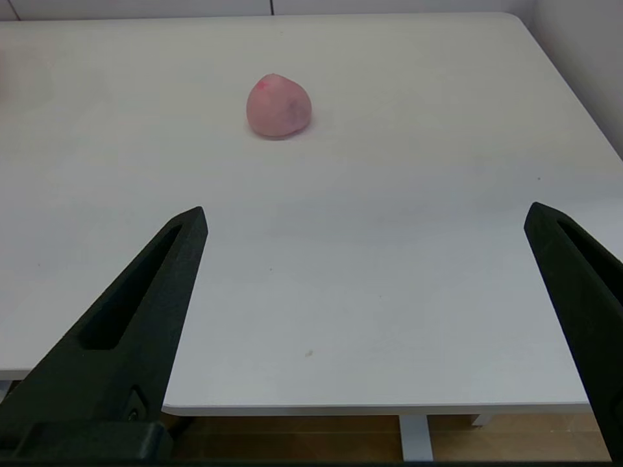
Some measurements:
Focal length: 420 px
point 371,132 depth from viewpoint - 42.5 cm
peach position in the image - 279,105
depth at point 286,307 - 29.3 cm
